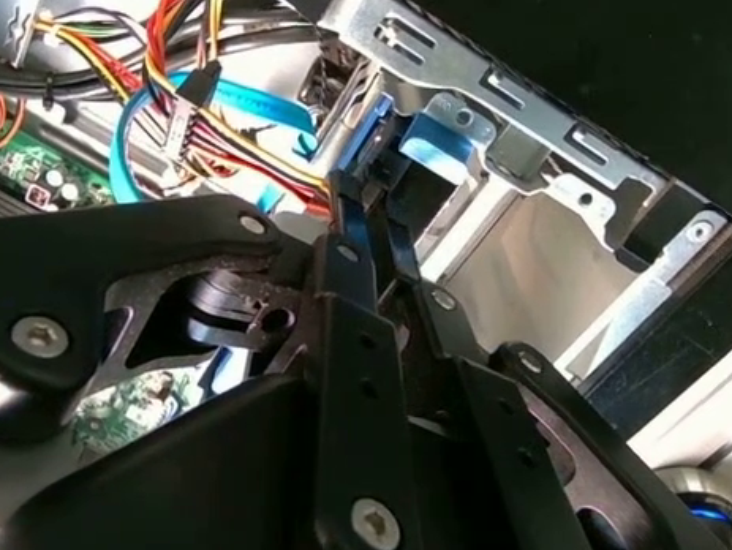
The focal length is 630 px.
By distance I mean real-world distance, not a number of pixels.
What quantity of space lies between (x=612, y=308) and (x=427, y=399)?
0.072 meters

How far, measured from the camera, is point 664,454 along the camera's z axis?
395 millimetres

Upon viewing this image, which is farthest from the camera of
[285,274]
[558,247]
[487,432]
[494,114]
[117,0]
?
[117,0]

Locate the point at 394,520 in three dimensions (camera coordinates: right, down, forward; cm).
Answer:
(0.3, 2.6, 6.7)

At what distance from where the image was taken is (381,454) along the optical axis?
7.5 cm

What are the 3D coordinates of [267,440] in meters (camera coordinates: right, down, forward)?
(-0.012, 0.021, 0.078)

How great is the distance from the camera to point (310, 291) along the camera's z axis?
0.112 meters

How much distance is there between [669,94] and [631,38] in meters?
0.014

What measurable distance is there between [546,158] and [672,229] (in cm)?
3.2

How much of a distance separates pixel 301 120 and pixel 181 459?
147mm

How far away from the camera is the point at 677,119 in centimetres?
12.7

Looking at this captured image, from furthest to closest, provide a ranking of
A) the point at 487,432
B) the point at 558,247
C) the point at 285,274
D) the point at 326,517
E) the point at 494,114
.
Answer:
the point at 558,247
the point at 494,114
the point at 285,274
the point at 487,432
the point at 326,517

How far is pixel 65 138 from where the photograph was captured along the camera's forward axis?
0.299 meters

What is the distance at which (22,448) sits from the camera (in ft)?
0.226

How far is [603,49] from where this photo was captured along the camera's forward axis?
0.121 meters

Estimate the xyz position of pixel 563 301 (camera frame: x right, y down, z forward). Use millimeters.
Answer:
(59, 8, 192)

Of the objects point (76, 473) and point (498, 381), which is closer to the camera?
point (76, 473)

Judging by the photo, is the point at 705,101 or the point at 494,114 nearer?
the point at 705,101

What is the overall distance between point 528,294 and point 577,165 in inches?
4.20

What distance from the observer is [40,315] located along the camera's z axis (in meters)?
0.073

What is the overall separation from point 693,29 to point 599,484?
85mm

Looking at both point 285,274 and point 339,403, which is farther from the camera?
point 285,274

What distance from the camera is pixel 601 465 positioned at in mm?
106
